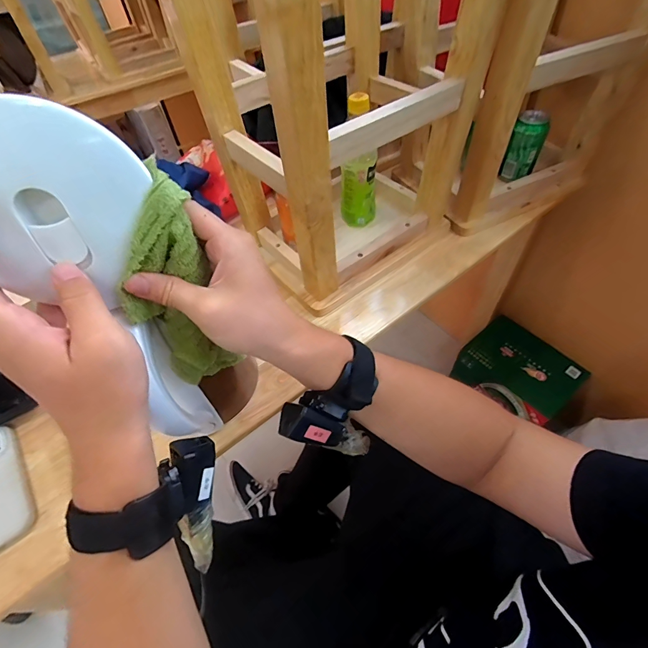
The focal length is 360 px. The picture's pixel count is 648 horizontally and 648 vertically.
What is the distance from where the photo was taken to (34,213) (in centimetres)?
22.8

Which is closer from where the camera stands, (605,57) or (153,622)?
(153,622)

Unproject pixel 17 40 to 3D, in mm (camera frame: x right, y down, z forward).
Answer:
(-891, -824, 1052)

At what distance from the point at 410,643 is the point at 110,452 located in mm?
409

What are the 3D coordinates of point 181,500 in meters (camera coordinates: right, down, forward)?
(-0.106, 0.132, 0.269)

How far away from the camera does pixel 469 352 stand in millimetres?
1042

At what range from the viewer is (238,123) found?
0.495 metres

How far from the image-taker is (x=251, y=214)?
0.600m

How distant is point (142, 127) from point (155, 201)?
2275 mm

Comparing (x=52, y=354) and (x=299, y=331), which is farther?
(x=299, y=331)

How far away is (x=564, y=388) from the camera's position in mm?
957

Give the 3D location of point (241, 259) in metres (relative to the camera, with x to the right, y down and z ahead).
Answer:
(-0.059, -0.047, 0.257)

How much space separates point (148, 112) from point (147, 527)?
2.299 meters

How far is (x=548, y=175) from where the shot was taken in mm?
680

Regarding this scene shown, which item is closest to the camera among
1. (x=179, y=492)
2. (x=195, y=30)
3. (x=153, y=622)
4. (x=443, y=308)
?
(x=153, y=622)

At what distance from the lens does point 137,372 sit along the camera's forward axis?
0.229 m

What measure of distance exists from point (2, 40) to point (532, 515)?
64.48 inches

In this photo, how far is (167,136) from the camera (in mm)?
2042

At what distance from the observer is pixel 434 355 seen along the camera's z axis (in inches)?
54.31

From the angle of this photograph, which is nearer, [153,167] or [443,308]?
[153,167]

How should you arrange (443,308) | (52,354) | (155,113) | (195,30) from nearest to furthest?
(52,354), (195,30), (443,308), (155,113)

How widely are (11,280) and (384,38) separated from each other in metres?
0.696

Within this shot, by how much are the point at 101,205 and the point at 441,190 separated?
53.9cm
